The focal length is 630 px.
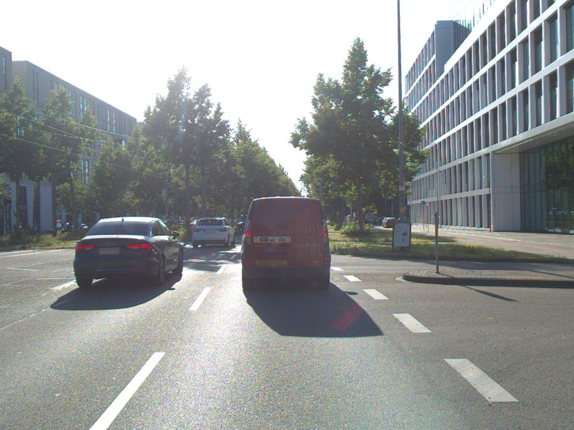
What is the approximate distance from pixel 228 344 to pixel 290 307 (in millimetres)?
3024

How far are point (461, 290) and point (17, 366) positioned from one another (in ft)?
26.9

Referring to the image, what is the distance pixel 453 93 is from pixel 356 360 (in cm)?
6510

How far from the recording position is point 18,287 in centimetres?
1354

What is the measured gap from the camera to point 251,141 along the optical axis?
69257mm

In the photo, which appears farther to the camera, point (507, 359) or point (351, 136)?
point (351, 136)

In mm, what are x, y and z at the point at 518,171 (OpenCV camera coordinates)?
(19744, -3550, 53462)

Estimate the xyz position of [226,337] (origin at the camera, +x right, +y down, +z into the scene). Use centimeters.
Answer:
(-74, 143, 781)

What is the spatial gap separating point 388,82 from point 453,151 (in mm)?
34043

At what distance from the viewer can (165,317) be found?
366 inches

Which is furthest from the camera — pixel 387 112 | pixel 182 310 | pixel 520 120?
pixel 520 120

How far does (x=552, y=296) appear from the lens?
1111 centimetres

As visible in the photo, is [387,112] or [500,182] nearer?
[387,112]

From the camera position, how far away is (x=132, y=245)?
1221 centimetres

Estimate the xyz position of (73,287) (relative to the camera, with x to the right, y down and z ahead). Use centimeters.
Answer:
(-422, 136, 1269)

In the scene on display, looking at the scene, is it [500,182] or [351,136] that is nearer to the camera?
[351,136]

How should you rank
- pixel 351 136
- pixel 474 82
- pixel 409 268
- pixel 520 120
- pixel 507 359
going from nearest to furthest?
pixel 507 359 → pixel 409 268 → pixel 351 136 → pixel 520 120 → pixel 474 82

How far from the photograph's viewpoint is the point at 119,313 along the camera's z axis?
9716 mm

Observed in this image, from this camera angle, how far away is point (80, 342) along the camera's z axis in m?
7.54

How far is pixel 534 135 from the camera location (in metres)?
43.4

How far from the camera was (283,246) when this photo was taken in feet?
38.2

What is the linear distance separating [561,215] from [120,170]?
39122mm

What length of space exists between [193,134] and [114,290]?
28.9 meters
